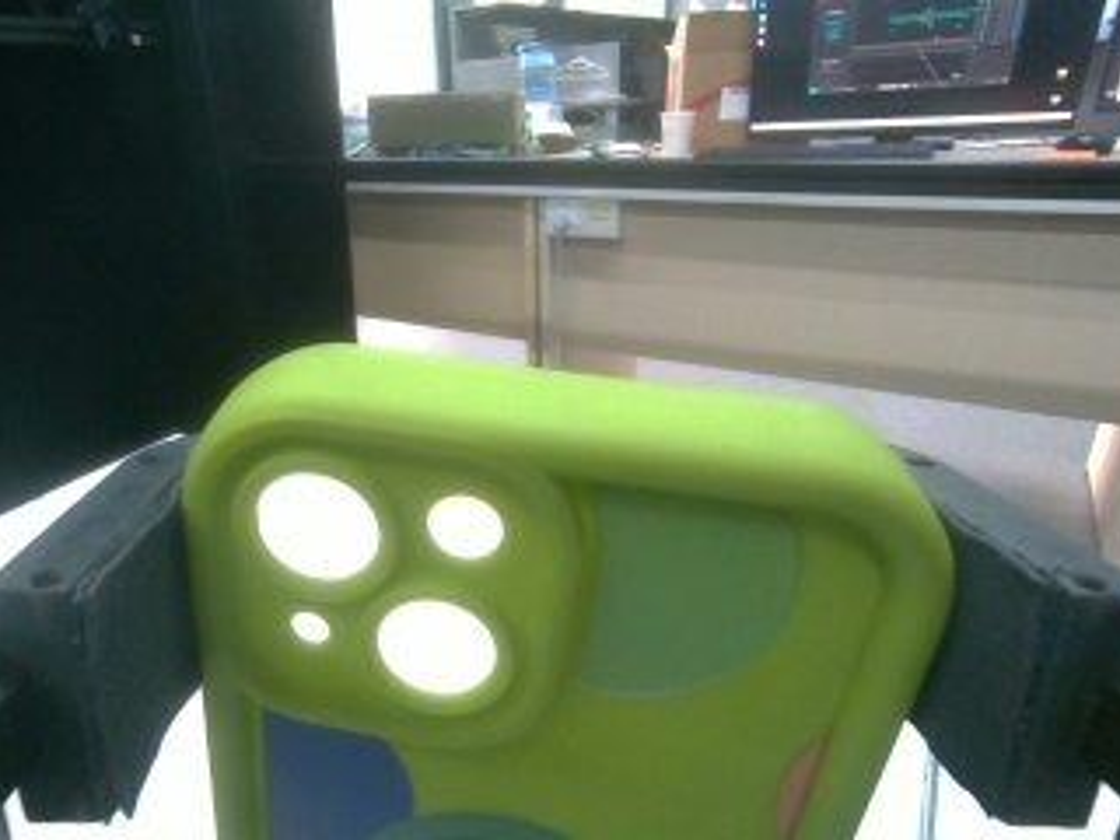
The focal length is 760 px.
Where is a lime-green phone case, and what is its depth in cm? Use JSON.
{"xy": [572, 589], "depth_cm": 7.8}
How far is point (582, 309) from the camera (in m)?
1.766
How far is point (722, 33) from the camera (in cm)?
167.4
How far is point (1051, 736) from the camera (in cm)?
6.8
